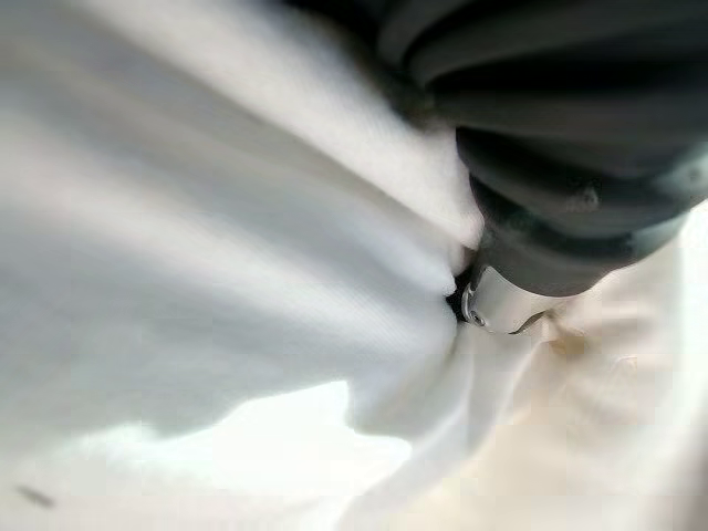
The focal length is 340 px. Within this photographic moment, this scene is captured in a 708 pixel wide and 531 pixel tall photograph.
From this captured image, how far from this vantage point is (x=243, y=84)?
69mm

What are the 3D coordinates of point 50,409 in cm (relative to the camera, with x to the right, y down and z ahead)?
(-6.6, 2.6, 7.3)

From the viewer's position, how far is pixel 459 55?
5.5 centimetres

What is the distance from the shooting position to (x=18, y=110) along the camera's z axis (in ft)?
0.204

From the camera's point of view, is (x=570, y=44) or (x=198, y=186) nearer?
(x=570, y=44)

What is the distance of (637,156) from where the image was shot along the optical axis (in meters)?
0.054

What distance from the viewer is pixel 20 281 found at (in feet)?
0.223

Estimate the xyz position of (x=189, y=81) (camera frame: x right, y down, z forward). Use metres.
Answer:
(-0.035, -0.041, 0.069)

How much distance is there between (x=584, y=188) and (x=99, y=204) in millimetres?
92

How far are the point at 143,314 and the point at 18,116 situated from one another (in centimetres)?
4.3

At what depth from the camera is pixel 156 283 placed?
76mm

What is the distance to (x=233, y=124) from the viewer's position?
0.074 m

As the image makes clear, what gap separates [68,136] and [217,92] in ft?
0.095

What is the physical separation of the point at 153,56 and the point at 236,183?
0.026 meters

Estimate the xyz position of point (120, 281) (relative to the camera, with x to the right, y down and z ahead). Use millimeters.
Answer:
(-52, -1, 74)

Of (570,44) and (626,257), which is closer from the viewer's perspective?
(570,44)

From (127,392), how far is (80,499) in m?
0.027

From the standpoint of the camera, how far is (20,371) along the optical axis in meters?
0.069

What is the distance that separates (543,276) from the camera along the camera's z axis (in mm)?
80

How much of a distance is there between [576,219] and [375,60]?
0.050 m

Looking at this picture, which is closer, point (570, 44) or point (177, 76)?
point (570, 44)
